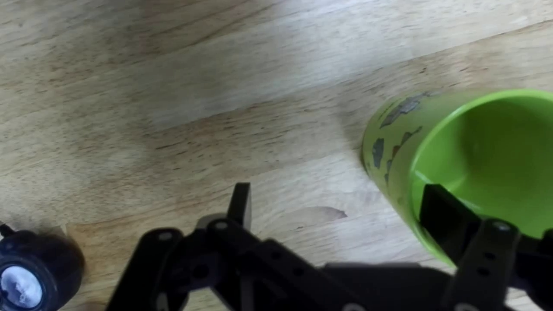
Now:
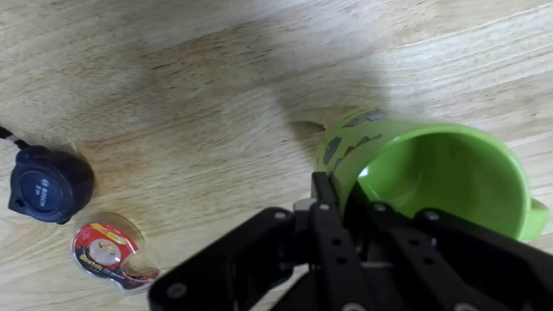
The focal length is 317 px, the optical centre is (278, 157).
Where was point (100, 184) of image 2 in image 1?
[90, 270]
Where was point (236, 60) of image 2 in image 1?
[249, 141]
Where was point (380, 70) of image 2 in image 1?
hidden
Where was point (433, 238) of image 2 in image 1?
on the gripper
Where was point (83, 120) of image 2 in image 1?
[76, 201]
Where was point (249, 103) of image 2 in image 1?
[262, 186]
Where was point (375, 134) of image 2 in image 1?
moved
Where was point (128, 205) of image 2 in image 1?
hidden
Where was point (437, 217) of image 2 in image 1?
on the gripper
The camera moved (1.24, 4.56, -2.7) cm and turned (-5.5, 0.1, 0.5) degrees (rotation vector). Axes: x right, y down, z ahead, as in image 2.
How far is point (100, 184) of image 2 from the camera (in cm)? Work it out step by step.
In image 1: (90, 270)
Lens distortion: small
With the camera's turn undone = (90, 270) rotated by (5.5, -0.1, -0.5) degrees = (96, 238)
Parallax in y = 238 - 184 = 54 px
Pixels from centre = 238 - 157 = 81 px
Depth = (focal length * move down - pixels from centre * move ahead) / parallax = (317 * 4.56 - 81 * (-2.7)) / 54 = (1445.52 - (-218.7)) / 54 = 1664.22 / 54 = 30.8 cm
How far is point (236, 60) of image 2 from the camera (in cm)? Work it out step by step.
In image 1: (249, 141)
Lens distortion: small
With the camera's turn undone = (249, 141) rotated by (5.5, -0.1, -0.5) degrees = (248, 111)
Parallax in y = 111 - 60 = 51 px
Pixels from centre = 111 - 157 = -46 px
Depth = (focal length * move down - pixels from centre * move ahead) / parallax = (317 * 4.56 - (-46) * (-2.7)) / 51 = (1445.52 - 124.2) / 51 = 1321.32 / 51 = 25.9 cm
